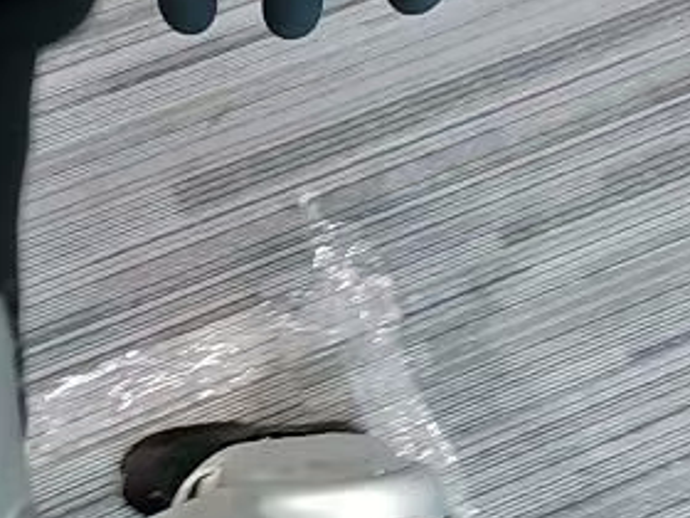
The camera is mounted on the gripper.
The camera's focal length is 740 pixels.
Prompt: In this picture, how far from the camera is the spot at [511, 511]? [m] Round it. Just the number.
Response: 0.67

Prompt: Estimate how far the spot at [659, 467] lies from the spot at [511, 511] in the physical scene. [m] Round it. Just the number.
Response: 0.13

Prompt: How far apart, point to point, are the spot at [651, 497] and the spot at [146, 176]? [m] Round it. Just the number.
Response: 0.52

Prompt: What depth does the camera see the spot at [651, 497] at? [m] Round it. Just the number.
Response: 0.68

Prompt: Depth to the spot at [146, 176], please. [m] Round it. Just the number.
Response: 0.68

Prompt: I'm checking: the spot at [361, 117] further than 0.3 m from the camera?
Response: Yes

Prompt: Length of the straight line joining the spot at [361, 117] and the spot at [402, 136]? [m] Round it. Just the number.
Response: 0.04

